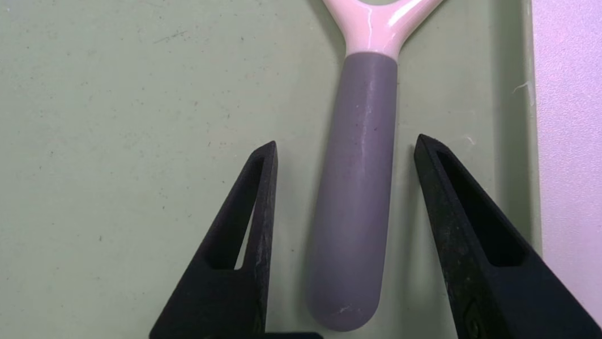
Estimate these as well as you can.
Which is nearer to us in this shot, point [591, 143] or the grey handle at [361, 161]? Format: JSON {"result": "grey handle at [361, 161]"}
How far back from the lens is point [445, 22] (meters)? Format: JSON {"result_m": 0.143}
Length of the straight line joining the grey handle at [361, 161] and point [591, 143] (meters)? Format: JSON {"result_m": 0.094}
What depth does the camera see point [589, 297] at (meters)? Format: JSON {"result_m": 0.133}
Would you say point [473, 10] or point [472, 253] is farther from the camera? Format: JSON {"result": "point [473, 10]"}
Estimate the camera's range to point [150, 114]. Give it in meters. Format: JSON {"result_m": 0.163}
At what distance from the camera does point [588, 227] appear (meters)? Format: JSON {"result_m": 0.133}
